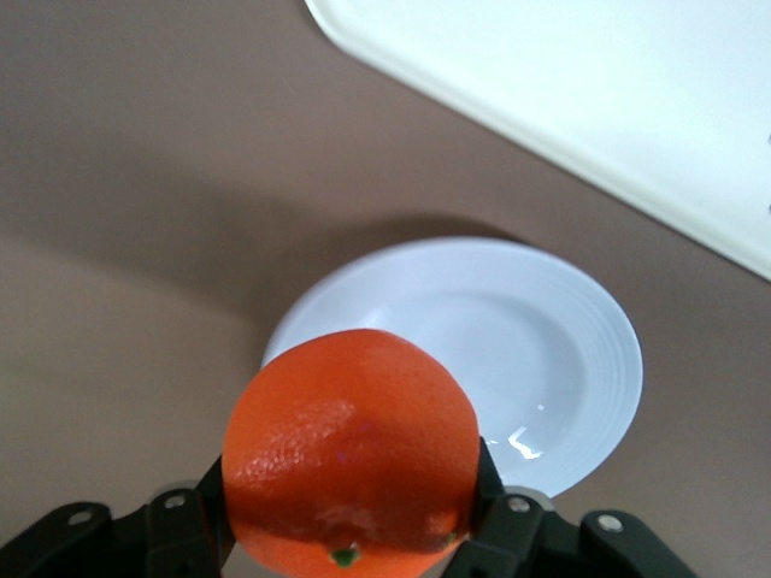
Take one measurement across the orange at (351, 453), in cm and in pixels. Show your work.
Physical size ≈ 6.9 cm
Edge pixels: (223, 453), (477, 453)
Size in pixels = 477 − 223 = 254 px
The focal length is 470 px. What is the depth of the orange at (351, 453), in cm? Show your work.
Depth = focal length × physical size / size in pixels = 470 × 6.9 / 254 = 12.8 cm
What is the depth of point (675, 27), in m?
0.20
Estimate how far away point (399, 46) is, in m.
0.20
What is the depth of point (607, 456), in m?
0.33
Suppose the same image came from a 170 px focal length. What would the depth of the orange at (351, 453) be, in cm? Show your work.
Depth = focal length × physical size / size in pixels = 170 × 6.9 / 254 = 4.6 cm
